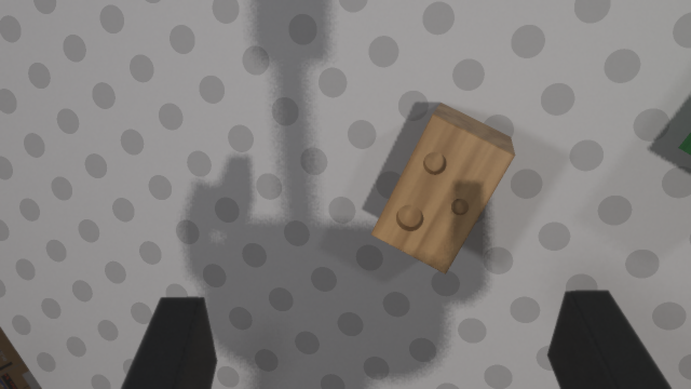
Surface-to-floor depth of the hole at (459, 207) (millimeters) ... 3 mm
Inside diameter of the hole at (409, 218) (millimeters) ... 13 mm
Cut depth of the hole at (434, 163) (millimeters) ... 7 mm
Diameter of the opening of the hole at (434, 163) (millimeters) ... 11 mm
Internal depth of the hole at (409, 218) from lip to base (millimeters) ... 7 mm
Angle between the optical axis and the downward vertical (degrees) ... 20°
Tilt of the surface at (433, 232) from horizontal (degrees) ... 0°
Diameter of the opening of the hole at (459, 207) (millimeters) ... 8 mm
